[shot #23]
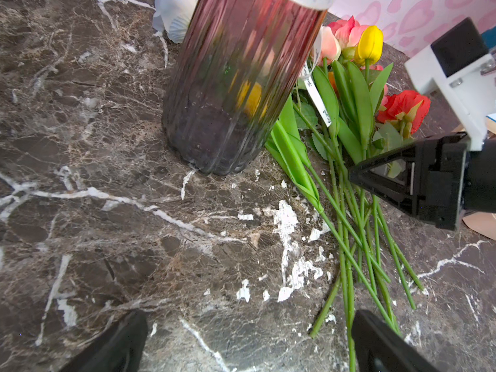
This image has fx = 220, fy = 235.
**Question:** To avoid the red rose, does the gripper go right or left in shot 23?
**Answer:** Left

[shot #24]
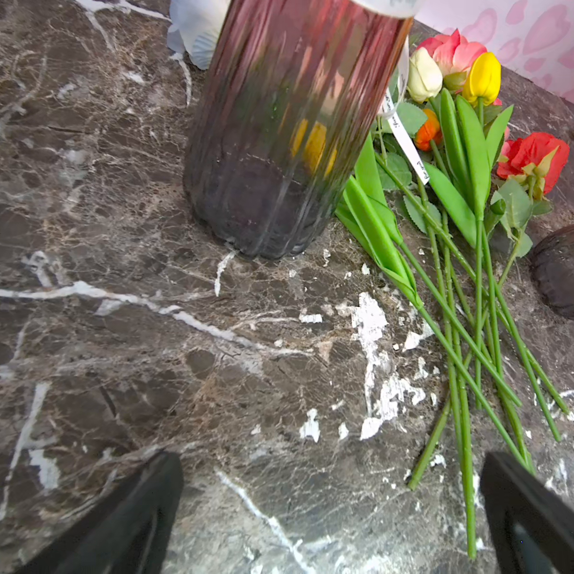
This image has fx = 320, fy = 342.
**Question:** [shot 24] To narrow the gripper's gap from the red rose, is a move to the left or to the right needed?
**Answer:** Right

